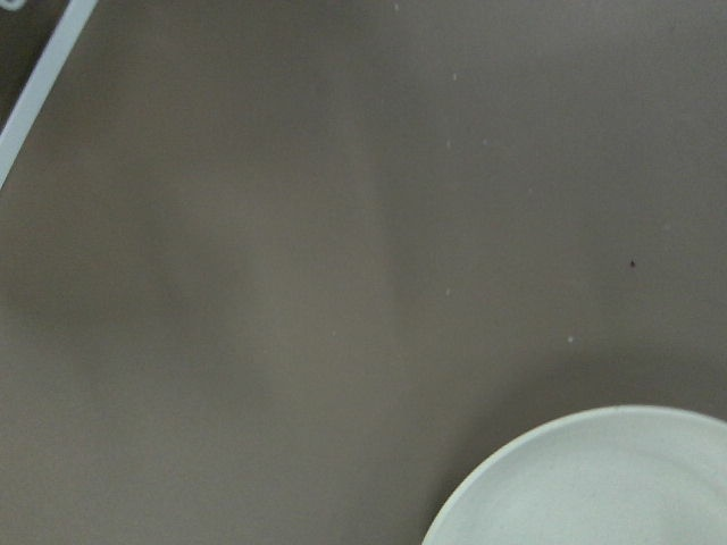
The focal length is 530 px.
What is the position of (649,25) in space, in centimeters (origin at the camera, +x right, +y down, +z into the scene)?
(14.1, -12.4, 26.0)

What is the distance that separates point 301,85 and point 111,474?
0.20 metres

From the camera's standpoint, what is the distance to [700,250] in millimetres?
255

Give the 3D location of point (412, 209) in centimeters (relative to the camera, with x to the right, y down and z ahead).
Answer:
(2.3, -3.1, 25.1)

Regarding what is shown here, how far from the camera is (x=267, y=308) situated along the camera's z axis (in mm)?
246

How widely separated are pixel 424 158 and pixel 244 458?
16.3 centimetres

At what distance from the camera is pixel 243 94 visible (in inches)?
9.88

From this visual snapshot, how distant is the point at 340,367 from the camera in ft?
0.81

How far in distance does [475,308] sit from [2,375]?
0.720 feet

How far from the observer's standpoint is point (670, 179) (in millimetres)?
256

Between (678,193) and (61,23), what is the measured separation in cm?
30.4

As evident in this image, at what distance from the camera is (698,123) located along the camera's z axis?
0.26 metres

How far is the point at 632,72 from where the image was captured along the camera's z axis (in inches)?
10.17

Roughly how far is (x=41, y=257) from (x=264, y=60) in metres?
0.14

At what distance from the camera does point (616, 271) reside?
253 millimetres

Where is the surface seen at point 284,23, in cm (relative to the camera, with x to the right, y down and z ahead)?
(-3.8, -12.1, 25.4)

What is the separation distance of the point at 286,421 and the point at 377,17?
197 millimetres

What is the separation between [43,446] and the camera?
0.24 m
